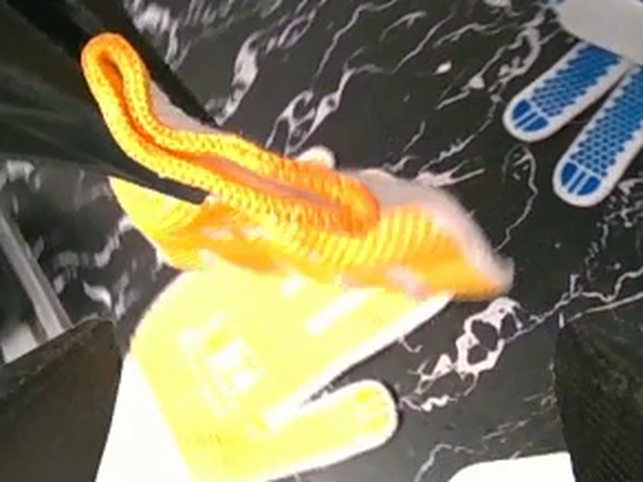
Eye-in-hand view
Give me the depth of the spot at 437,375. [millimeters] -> roughly 421 millimeters
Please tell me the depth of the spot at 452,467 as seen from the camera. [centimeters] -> roughly 40.6 centimeters
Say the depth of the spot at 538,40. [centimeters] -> roughly 45.1 centimeters
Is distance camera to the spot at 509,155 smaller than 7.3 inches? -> no
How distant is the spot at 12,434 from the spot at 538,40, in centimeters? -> roughly 40.1 centimeters
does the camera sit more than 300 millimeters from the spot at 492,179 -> yes
